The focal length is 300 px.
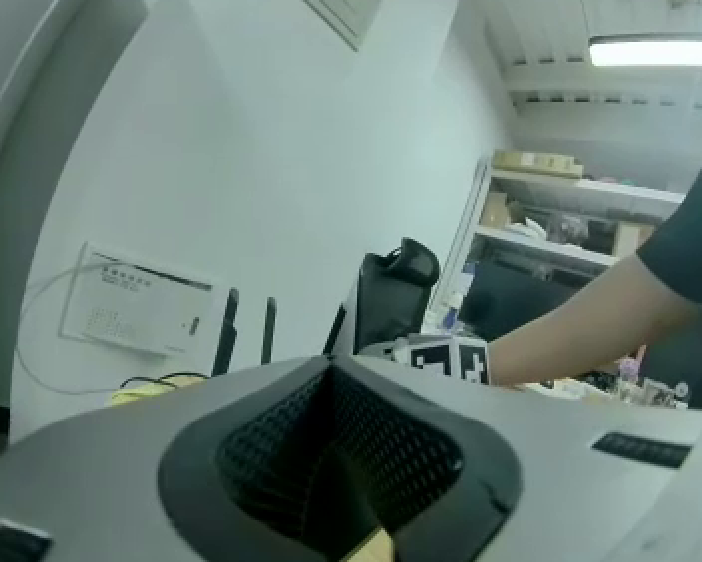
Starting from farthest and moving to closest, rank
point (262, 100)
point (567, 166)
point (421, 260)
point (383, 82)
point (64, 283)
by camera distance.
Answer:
point (567, 166) → point (421, 260) → point (383, 82) → point (262, 100) → point (64, 283)

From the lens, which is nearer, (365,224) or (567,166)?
(365,224)

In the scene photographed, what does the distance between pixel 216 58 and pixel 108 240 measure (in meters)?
0.457

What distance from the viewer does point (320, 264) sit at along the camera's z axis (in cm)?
93.9

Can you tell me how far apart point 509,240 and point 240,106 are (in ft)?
5.965

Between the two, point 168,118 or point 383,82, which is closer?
point 168,118

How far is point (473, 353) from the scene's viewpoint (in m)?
0.300

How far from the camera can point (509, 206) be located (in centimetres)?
187.5

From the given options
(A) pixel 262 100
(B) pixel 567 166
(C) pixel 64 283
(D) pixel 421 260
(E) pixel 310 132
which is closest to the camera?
(C) pixel 64 283

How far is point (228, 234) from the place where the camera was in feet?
2.277

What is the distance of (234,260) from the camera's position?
0.733 meters

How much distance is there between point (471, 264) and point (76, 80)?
2087mm

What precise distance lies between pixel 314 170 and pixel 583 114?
8.757 feet

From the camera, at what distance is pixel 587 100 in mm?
1951

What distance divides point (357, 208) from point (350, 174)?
0.122 m

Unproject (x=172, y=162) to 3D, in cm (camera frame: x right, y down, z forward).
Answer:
(-37.9, -23.5, 53.7)

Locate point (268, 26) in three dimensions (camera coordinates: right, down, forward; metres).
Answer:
(-0.197, -0.595, 0.532)

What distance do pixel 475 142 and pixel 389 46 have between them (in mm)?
1285

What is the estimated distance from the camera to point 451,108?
59.51 inches

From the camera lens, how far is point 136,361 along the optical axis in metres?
0.647

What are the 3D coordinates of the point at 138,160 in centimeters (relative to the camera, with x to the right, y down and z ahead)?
(-43.1, -22.4, 49.0)

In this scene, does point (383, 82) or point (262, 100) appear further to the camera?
point (383, 82)

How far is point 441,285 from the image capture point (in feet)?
6.659
